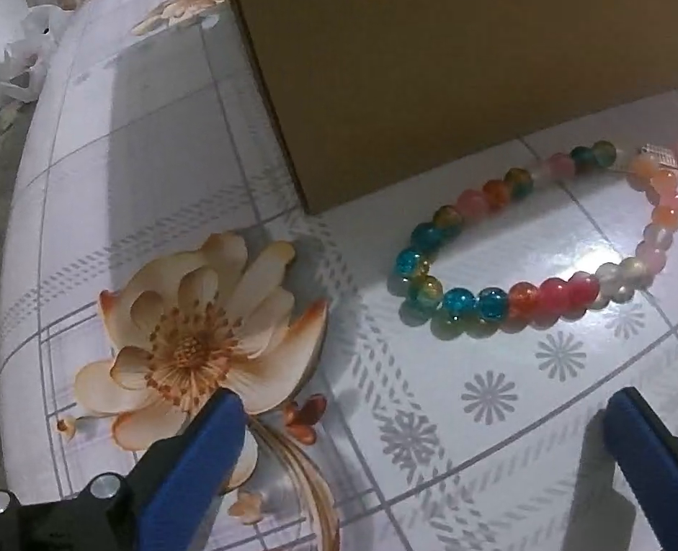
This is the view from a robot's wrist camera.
The worktop located at (x=129, y=165) — depth? Report lengths in meters.
=> 0.181 metres
The cardboard box located at (x=490, y=5): more than 0.05 metres from the lens or not?
=> Yes
I want to know how far point (x=488, y=335) is from the camera. Report lengths in meters.
=> 0.121 metres
Report the depth value at point (x=262, y=129). Report lengths in meters.
=> 0.177 metres
Check if point (x=118, y=330) is closer to camera than point (x=643, y=269).
=> No
How far into the scene is point (x=626, y=448), counting from the camera? Report lengths in meters.
=> 0.085 metres
Out of point (x=372, y=132) and point (x=331, y=0), which one is the farther away?
=> Point (x=372, y=132)
